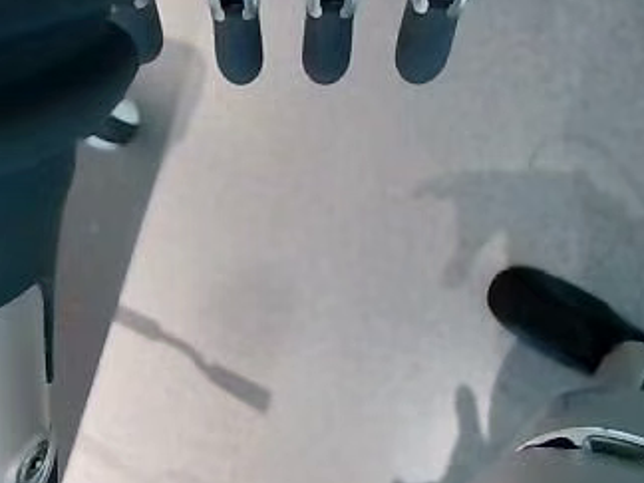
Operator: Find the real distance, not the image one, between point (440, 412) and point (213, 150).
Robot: 0.393 metres
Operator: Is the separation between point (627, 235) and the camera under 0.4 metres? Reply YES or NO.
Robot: NO
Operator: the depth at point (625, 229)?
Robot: 0.607 metres
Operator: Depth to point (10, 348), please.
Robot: 0.103 metres
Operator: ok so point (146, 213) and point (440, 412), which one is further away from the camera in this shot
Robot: Point (146, 213)
